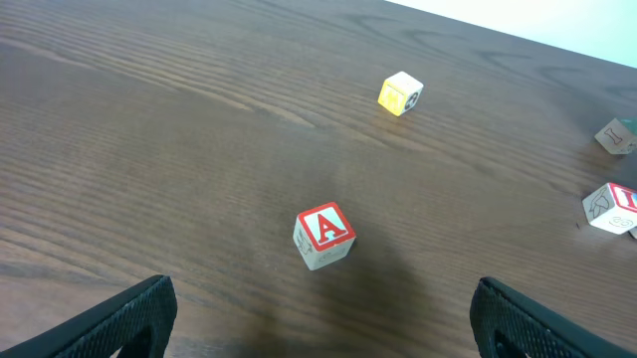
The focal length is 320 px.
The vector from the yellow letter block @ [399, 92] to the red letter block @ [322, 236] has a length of 190 millimetres.
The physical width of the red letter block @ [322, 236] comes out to 38 millimetres.
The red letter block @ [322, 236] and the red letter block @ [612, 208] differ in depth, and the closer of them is the red letter block @ [322, 236].
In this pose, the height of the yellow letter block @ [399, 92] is 31 millimetres.
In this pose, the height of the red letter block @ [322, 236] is 30 millimetres.
